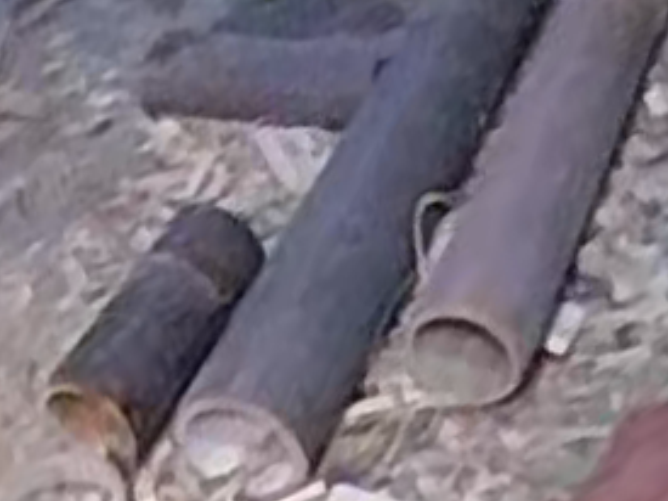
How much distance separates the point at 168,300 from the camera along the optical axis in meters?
0.797

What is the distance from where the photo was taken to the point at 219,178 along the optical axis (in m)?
0.926

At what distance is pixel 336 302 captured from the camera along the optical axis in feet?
2.546

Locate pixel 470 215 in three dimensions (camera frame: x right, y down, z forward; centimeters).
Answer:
(6.8, -1.8, 85.2)

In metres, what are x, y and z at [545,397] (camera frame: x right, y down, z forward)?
(0.099, 0.069, 0.805)

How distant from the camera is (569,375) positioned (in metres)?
0.811

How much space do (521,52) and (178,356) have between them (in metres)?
0.308

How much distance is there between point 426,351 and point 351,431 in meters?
0.051

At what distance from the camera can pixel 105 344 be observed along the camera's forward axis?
781 mm

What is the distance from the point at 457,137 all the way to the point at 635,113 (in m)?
0.107

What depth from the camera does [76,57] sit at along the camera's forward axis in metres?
1.008

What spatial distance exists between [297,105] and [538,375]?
240 mm

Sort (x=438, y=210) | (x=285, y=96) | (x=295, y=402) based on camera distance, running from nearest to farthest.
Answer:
(x=295, y=402), (x=438, y=210), (x=285, y=96)

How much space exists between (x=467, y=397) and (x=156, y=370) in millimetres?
143

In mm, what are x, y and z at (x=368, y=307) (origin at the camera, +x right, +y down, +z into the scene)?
(16, 26, 784)

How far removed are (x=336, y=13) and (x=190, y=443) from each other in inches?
13.99

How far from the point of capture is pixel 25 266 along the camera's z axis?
34.96 inches

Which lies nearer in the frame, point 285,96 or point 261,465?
point 261,465

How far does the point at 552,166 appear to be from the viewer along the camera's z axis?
0.871 m

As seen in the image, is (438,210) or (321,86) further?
(321,86)

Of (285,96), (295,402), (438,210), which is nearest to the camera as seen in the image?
(295,402)

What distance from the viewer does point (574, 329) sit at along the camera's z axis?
824 mm
